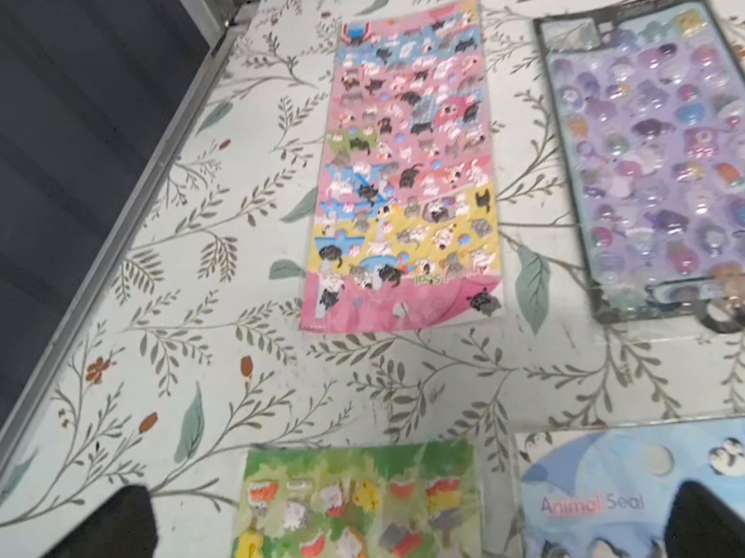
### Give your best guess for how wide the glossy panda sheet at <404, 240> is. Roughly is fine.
0.09 metres.

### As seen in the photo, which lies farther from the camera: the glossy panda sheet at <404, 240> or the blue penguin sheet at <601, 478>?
The glossy panda sheet.

